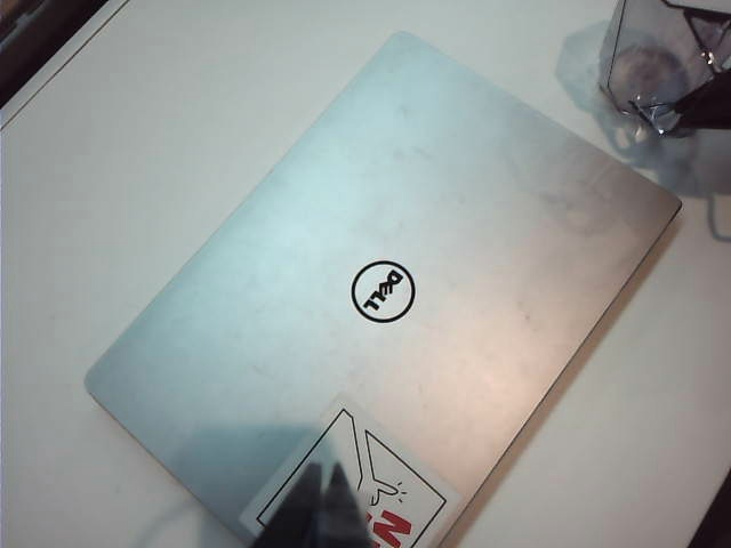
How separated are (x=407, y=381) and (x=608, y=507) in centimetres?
13.5

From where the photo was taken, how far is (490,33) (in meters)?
0.393

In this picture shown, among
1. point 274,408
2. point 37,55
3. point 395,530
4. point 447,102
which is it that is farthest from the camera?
point 37,55

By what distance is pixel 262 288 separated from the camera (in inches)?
12.99

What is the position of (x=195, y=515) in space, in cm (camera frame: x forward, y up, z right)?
(31.5, -14.5, -10.8)

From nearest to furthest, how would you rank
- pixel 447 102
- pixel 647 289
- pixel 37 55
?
pixel 647 289, pixel 447 102, pixel 37 55

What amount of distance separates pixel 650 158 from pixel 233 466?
336 millimetres

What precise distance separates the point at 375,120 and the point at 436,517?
25.3 centimetres

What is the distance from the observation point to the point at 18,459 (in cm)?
33.2

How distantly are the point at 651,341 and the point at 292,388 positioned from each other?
223mm

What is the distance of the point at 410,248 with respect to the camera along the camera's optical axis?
33.0 centimetres

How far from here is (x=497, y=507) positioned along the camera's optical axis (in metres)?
0.305

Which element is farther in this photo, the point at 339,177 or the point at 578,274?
the point at 339,177

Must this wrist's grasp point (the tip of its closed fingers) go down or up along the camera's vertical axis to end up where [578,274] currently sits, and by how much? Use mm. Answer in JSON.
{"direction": "up", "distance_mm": 38}

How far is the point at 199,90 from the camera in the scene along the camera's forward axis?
398 mm

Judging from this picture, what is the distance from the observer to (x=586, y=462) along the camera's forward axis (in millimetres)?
308

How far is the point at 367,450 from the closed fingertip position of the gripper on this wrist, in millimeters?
214

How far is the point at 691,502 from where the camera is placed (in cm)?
29.8

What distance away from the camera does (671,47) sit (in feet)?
0.980

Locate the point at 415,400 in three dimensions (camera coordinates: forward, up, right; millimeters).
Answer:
(306, -74, 24)

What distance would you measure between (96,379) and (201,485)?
0.094m

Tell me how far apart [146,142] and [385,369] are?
24.8 cm

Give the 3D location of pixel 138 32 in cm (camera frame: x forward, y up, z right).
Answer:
(41.7, 19.5, -18.9)

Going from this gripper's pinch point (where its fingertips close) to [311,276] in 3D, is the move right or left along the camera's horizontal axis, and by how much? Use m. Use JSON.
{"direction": "left", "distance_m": 0.032}

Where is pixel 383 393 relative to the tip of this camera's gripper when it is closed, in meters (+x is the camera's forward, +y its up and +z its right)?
(0.213, -0.032, 0.014)

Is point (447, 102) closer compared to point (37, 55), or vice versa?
point (447, 102)

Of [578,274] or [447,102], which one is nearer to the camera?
[578,274]
